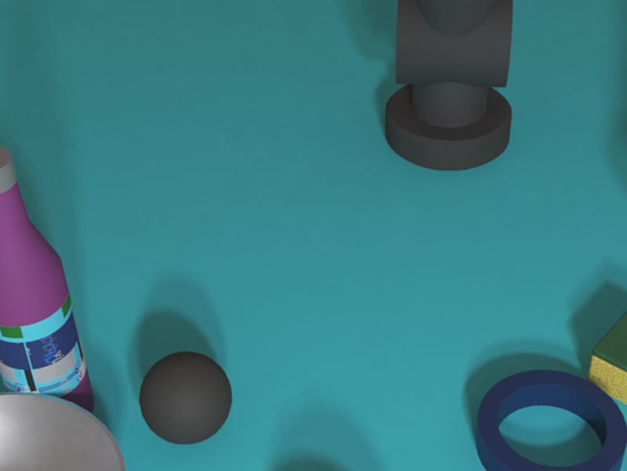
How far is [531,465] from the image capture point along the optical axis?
0.732 metres

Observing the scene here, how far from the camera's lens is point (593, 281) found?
907 mm

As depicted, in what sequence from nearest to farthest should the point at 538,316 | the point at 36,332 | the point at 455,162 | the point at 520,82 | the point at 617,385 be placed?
the point at 36,332 < the point at 617,385 < the point at 538,316 < the point at 455,162 < the point at 520,82

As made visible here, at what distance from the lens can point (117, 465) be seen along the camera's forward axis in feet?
2.342

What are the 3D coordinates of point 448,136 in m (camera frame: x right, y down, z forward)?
(0.128, -0.093, 1.017)

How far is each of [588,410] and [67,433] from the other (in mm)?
374

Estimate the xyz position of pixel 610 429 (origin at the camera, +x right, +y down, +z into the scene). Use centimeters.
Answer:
(20.9, 13.5, 75.4)

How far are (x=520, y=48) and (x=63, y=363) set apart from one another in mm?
679

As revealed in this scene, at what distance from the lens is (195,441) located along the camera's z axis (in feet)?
2.498

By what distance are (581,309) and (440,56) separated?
10.28 inches

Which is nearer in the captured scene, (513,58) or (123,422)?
(123,422)

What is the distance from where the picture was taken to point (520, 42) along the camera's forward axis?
3.999 feet

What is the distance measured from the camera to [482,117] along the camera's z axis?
40.99 inches

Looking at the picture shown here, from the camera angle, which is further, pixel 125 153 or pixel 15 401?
pixel 125 153

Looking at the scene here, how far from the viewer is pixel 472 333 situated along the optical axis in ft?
2.836

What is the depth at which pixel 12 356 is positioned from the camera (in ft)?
2.425

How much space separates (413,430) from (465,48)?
362 millimetres
